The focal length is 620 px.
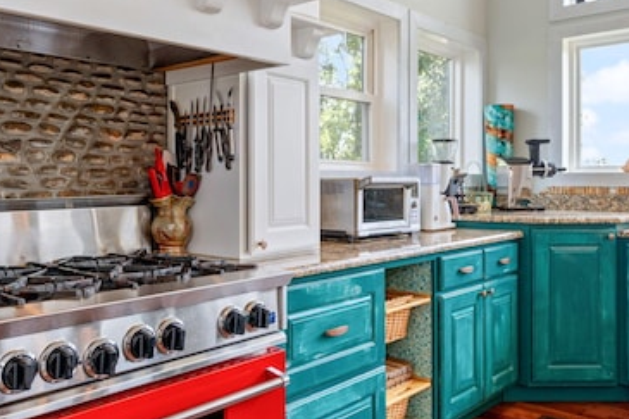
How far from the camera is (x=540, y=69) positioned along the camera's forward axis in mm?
4293

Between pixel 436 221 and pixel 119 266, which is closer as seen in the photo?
pixel 119 266

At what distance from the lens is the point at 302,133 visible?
234 centimetres

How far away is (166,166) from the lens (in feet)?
7.28

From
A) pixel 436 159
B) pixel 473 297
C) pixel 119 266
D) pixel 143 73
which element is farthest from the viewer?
pixel 436 159

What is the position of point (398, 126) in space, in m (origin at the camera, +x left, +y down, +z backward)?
(-0.47, -0.47, -3.59)

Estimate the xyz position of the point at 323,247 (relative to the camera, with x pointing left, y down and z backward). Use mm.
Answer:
(-30, 156, -2603)

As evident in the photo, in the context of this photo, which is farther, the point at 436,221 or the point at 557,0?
the point at 557,0

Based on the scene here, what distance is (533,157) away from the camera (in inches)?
164

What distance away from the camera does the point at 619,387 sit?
349cm

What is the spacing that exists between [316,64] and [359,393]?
1230 mm

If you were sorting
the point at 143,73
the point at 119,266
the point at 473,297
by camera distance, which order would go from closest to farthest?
the point at 119,266, the point at 143,73, the point at 473,297

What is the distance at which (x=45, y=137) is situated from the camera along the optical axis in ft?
6.19

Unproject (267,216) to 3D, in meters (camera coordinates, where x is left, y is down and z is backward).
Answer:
(0.17, 0.02, -2.18)

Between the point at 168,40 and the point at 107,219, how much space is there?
68cm

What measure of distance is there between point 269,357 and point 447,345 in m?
1.22

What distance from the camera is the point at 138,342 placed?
54.5 inches

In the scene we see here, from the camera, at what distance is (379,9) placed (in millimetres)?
3385

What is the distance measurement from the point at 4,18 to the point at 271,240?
1.10 meters

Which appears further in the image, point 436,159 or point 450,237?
point 436,159

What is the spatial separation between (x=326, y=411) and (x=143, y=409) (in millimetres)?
871

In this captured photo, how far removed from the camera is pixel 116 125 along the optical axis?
6.87 feet

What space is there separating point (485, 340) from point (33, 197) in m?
2.17
